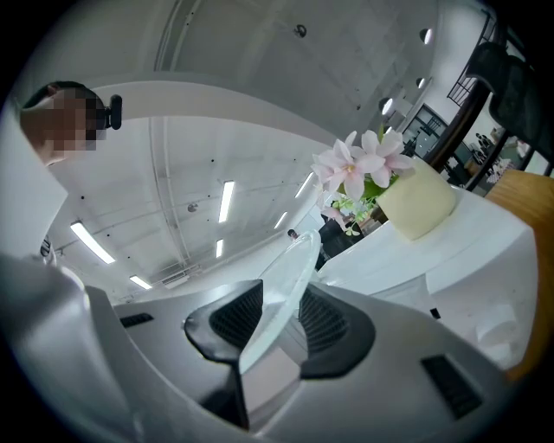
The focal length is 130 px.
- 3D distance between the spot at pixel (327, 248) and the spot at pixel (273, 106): 1.55 m
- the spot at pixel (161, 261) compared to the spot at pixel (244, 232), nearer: the spot at pixel (161, 261)
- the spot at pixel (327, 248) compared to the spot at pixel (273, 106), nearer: the spot at pixel (273, 106)
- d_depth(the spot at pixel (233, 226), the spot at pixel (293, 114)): 2.94 m
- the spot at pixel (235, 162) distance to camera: 2.51 m
